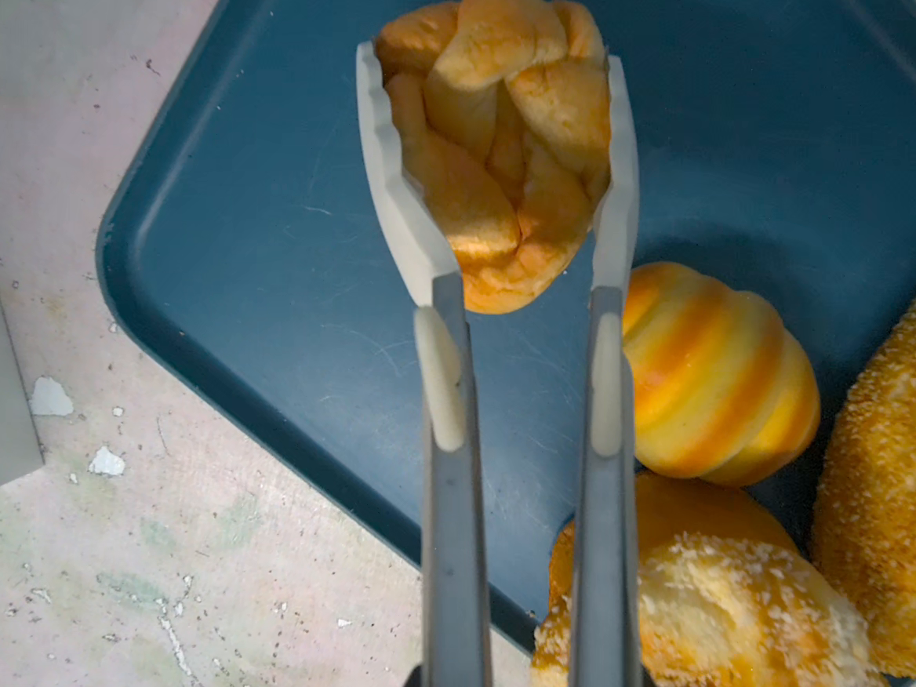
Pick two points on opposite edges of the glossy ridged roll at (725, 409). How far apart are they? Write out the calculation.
Physical size ≈ 7.0 cm
Edge pixels: (711, 277), (734, 486)
Size in the image = √((734 − 711)² + (486 − 277)²) = 210 px
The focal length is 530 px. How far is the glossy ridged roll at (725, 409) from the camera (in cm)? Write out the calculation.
Distance = focal length × physical size / size in the image = 530 × 7.0 / 210 = 17.7 cm
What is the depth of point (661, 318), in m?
0.175
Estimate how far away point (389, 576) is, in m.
0.253
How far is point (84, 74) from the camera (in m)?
0.204
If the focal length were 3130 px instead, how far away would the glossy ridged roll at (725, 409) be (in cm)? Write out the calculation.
Distance = focal length × physical size / size in the image = 3130 × 7.0 / 210 = 104.3 cm
